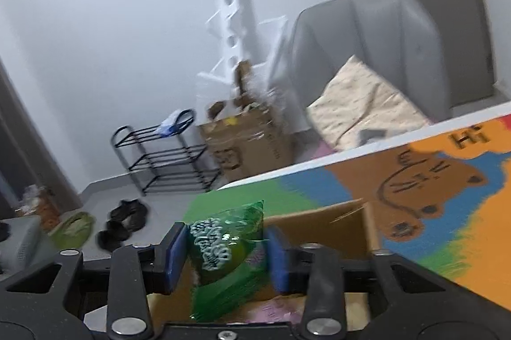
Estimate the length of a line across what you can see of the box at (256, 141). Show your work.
Physical span ≈ 41.9 cm
Edge pixels: (212, 155), (284, 133)
Span in the image = √((284 - 212)² + (155 - 133)²) = 75 px
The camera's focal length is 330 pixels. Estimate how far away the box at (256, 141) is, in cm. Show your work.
Distance = focal length · physical span / span in the image = 330 · 41.9 / 75 = 184.4 cm
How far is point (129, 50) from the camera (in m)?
2.056
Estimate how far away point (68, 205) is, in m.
2.666
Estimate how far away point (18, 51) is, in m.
2.269
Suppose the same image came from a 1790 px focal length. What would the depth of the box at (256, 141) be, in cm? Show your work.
Distance = focal length · physical span / span in the image = 1790 · 41.9 / 75 = 1000.0 cm
